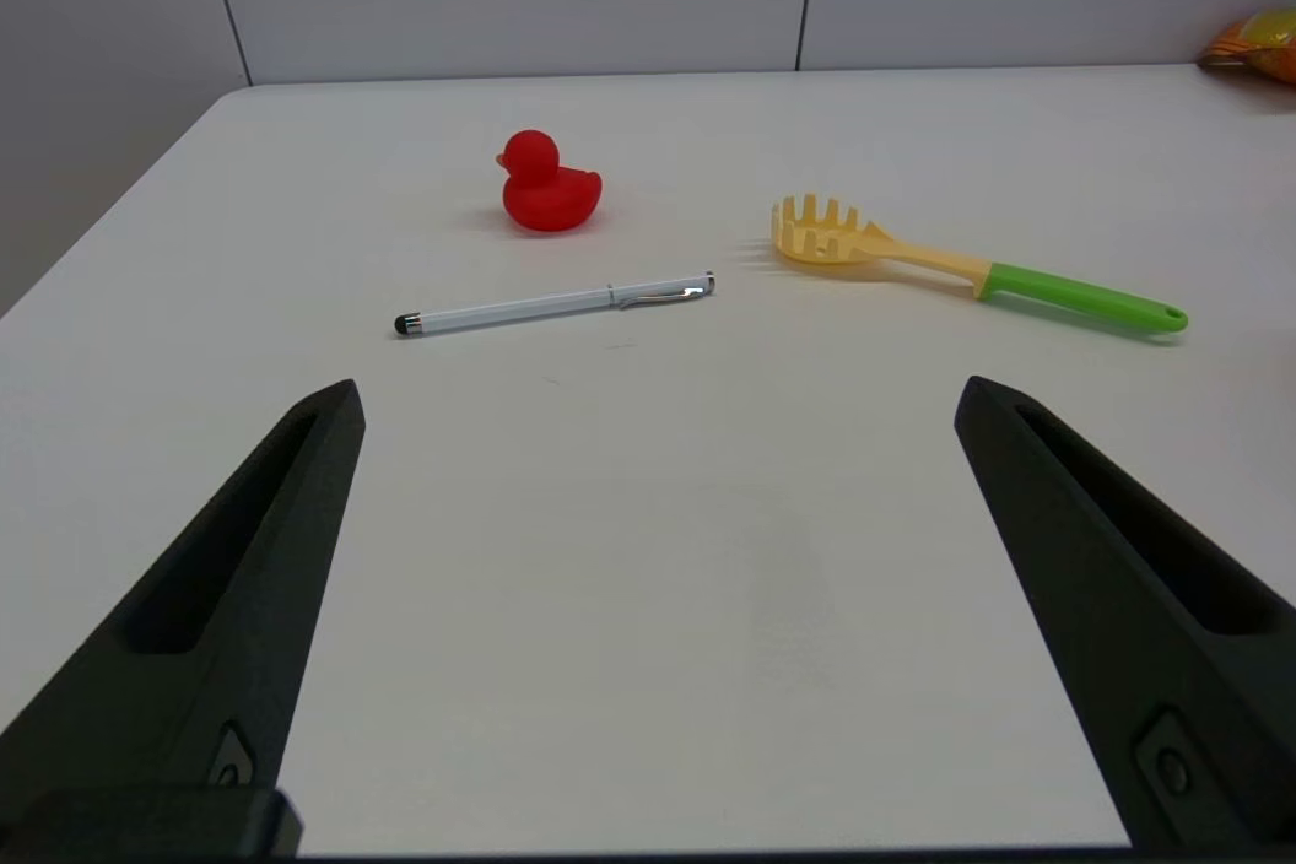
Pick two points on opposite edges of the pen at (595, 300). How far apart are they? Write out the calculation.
Physical size ~ 14.0 cm
Edges: (395, 328), (714, 284)
Size in the image = sqrt((714 - 395)**2 + (328 - 284)**2) = 322 px
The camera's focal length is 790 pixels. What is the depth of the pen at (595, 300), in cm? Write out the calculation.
Depth = focal length * physical size / size in the image = 790 * 14.0 / 322 = 34.3 cm
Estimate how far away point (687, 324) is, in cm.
33.8
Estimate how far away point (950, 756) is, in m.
0.19
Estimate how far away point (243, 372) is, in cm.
31.8
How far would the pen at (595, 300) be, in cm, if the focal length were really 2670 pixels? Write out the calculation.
Depth = focal length * physical size / size in the image = 2670 * 14.0 / 322 = 116.1 cm
